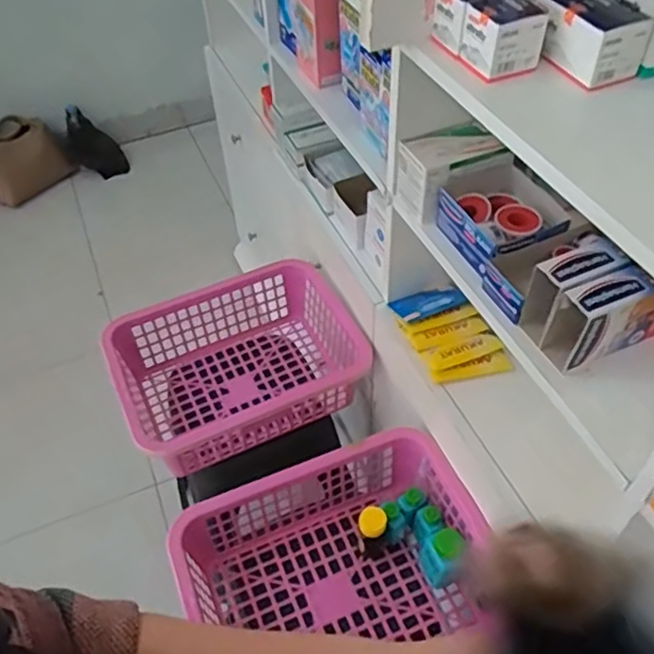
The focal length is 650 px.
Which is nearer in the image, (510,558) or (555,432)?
(510,558)

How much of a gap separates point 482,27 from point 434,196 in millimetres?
223

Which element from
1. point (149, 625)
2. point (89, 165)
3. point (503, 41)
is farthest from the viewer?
point (89, 165)

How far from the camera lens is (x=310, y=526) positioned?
1.029m

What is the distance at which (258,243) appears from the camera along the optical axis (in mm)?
1965

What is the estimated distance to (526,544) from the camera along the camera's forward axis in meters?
0.328

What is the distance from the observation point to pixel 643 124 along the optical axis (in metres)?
0.662

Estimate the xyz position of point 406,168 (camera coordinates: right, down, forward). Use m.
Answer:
(0.102, -0.201, 0.828)

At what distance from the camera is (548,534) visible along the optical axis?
32.7 cm

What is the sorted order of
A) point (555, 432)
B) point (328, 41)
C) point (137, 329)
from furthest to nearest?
point (137, 329) > point (328, 41) > point (555, 432)

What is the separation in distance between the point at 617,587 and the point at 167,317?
3.304ft

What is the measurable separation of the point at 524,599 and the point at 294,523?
29.23 inches

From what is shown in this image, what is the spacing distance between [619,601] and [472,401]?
1.983 feet

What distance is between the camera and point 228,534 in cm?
96.9

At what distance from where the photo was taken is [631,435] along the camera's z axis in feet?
2.135

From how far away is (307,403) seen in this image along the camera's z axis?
3.695ft

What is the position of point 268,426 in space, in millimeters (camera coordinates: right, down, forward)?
(-100, 171, 1114)

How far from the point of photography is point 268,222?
187.2 centimetres

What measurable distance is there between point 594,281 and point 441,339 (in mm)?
354

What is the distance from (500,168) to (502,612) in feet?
2.017

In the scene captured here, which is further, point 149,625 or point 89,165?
point 89,165

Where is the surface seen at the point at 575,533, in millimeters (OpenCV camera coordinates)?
(124, 103, 322)

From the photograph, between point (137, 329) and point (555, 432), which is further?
point (137, 329)
